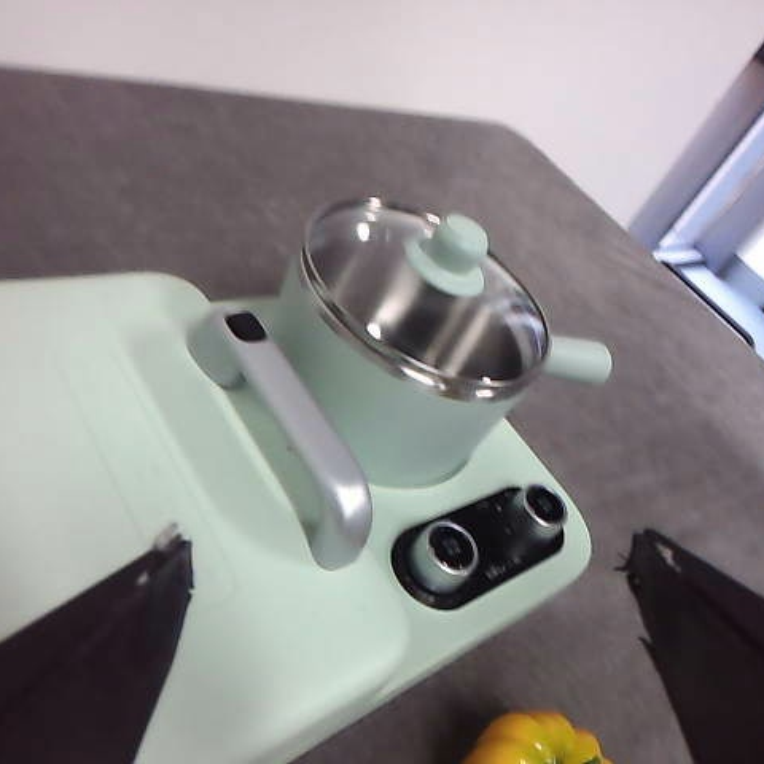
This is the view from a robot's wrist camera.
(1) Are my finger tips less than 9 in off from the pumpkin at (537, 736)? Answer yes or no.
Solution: No.
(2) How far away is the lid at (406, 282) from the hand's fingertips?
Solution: About 0.282 m.
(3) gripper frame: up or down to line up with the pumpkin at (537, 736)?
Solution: Down.
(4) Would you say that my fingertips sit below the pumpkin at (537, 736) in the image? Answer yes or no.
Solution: No.
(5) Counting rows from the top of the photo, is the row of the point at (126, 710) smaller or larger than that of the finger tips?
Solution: Larger.
